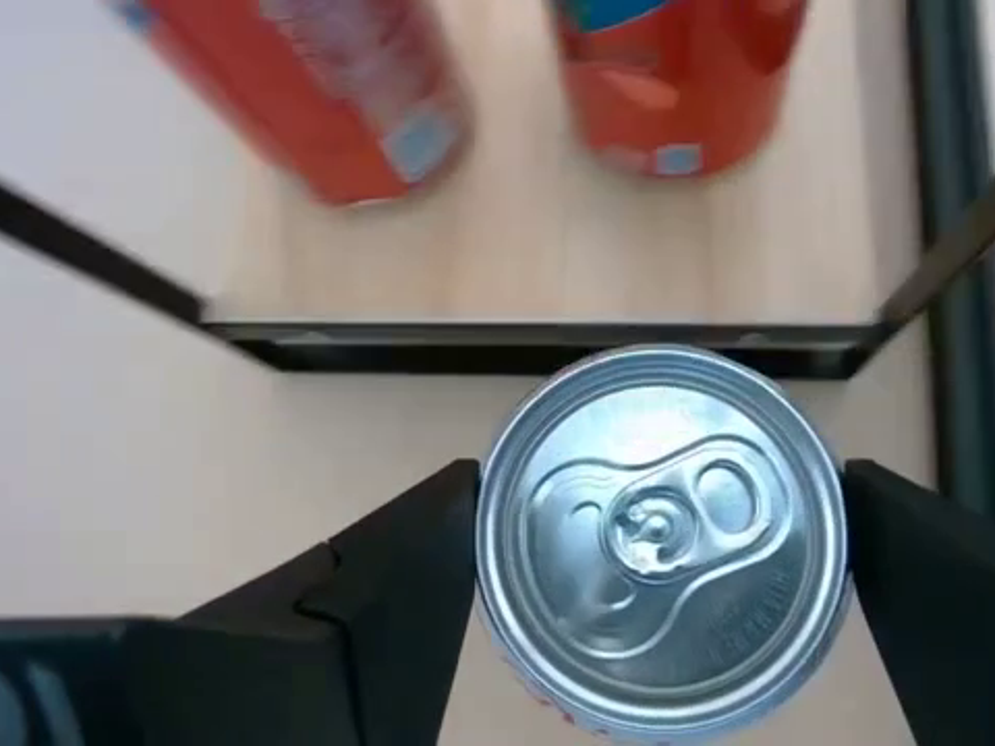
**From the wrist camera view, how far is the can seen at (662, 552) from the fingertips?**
1.6 centimeters.

